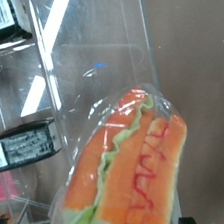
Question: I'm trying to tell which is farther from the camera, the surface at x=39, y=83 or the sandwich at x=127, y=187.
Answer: surface at x=39, y=83

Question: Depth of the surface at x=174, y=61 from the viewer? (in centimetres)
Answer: 35

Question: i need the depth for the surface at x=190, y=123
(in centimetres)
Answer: 37

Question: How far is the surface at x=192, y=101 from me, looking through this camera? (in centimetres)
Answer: 36

